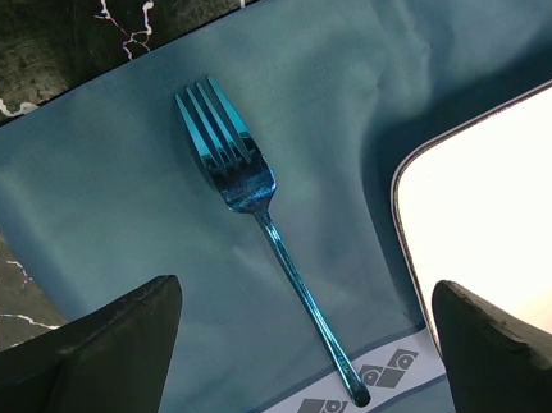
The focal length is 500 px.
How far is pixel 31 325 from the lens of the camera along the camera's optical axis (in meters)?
0.23

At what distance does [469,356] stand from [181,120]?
152mm

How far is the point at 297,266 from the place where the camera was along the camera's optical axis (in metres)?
0.26

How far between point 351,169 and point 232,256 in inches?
2.83

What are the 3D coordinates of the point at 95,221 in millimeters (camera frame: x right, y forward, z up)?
(-78, 222, -7)

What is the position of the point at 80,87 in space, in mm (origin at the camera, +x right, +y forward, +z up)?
(-76, 202, 46)

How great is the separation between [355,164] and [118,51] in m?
0.12

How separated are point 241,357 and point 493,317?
0.18 m

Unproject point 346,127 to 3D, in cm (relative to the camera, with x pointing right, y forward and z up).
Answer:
(3.3, 23.6, 3.7)

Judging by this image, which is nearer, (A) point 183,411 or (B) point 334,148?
(B) point 334,148

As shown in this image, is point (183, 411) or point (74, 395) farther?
point (183, 411)

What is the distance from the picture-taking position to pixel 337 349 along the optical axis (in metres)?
0.28

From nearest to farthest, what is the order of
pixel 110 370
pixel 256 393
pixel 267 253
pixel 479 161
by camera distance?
pixel 110 370
pixel 479 161
pixel 267 253
pixel 256 393

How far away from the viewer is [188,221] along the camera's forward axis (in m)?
0.23

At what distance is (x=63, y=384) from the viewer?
0.08 metres

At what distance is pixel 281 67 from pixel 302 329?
0.452 feet

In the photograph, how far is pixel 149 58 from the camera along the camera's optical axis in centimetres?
20.5

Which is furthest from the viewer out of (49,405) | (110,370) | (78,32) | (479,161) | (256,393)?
(256,393)

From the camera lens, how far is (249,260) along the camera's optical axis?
0.813 feet

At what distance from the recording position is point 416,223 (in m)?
0.23

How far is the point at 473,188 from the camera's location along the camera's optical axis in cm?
23.3

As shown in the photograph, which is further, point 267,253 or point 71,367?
point 267,253

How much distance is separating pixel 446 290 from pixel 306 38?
13.0 cm
